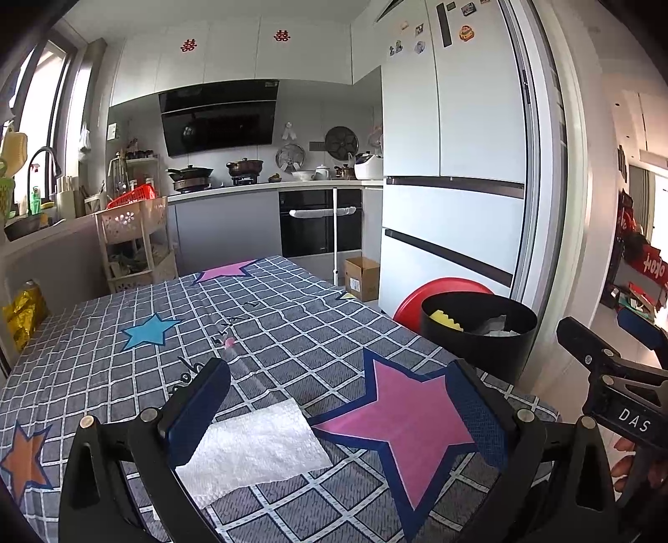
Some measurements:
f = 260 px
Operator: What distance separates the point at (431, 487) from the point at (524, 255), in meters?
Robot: 0.573 meters
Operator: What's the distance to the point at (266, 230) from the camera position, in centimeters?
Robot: 160.1 centimeters
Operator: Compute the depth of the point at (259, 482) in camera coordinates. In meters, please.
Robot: 0.155 meters
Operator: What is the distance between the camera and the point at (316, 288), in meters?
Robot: 0.537 meters
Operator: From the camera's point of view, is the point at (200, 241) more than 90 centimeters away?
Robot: yes
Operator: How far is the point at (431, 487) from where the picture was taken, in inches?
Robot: 5.8 inches
